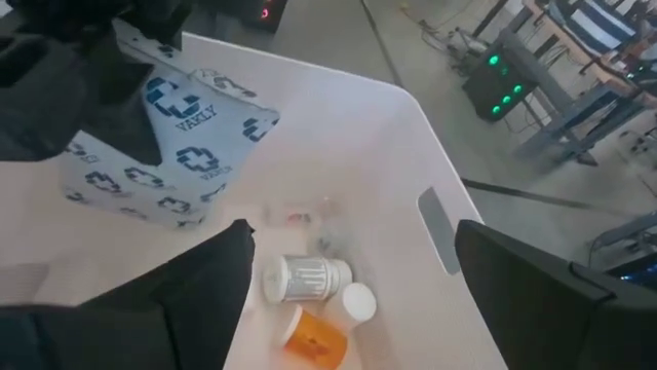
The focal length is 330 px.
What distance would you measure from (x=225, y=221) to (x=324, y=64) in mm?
2207

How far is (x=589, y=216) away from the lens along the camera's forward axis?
8.967ft

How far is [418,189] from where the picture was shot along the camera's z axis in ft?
1.07

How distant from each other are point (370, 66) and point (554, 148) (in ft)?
6.44

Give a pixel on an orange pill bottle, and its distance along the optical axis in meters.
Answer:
(313, 339), 0.341 meters

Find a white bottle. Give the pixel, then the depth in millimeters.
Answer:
[306, 278], 356 millimeters

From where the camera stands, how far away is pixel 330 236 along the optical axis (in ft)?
1.43

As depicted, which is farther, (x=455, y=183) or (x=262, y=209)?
(x=262, y=209)

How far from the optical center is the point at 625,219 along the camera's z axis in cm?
296.3

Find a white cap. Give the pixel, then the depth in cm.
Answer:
(358, 302), 34.3 cm

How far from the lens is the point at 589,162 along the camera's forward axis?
11.380ft

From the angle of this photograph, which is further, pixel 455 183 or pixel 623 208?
pixel 623 208

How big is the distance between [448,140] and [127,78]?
256.7 centimetres

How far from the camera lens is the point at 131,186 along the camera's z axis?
232 mm

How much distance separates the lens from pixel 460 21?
13.247 ft

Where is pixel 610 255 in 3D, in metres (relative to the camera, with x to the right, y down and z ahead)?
(2.072, 0.528, 2.397)

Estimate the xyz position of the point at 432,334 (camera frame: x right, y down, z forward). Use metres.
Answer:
(0.094, 0.134, 0.292)

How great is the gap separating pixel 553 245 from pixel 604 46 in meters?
1.54

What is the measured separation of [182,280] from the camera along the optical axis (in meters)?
0.07

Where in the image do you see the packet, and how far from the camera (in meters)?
[168, 139], 0.192 meters
